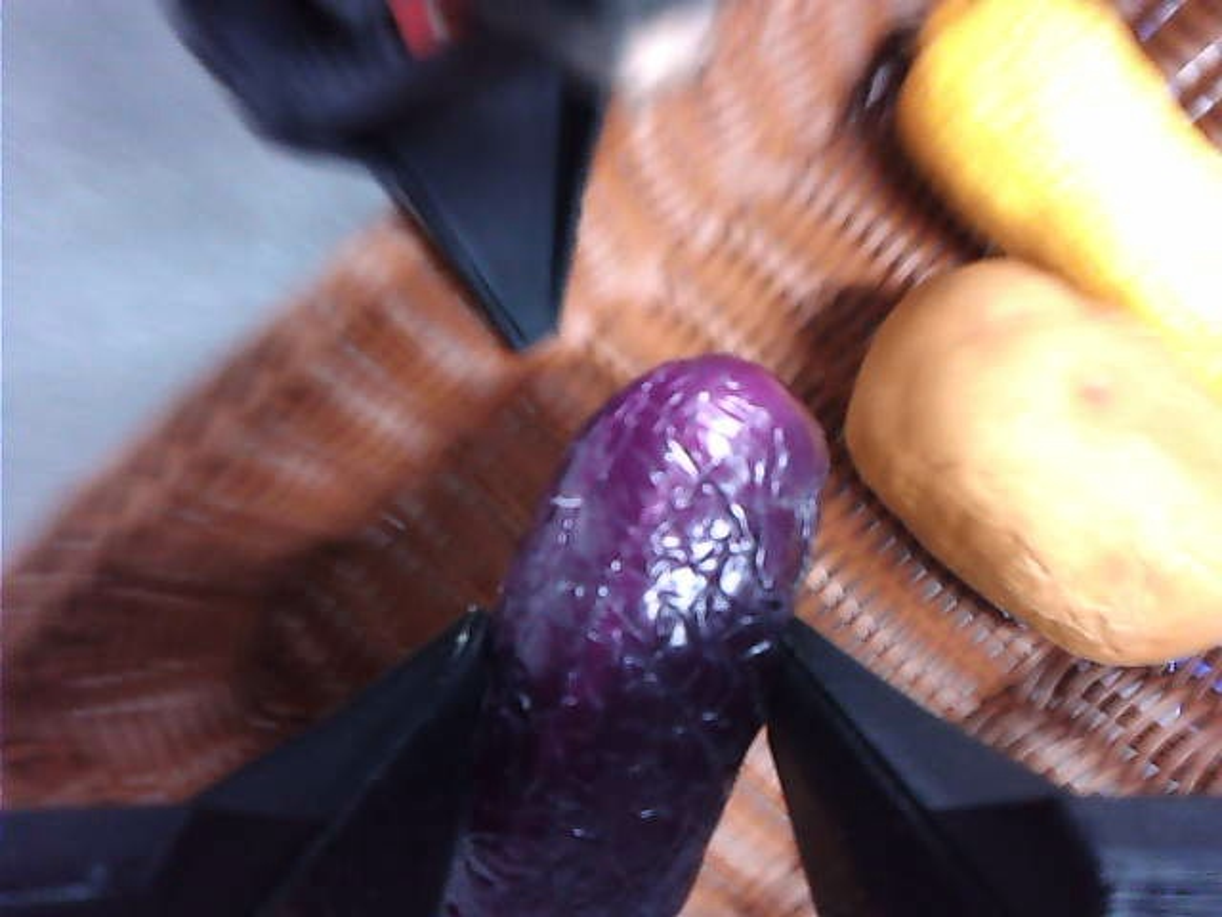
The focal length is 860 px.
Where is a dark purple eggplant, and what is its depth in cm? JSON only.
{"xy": [657, 614], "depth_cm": 10.2}
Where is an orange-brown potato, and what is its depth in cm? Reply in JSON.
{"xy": [1041, 470], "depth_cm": 15.7}
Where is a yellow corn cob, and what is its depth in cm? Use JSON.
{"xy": [1041, 136], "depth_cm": 18.5}
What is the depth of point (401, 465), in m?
0.204
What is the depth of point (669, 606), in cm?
10.2
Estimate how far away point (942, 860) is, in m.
0.073
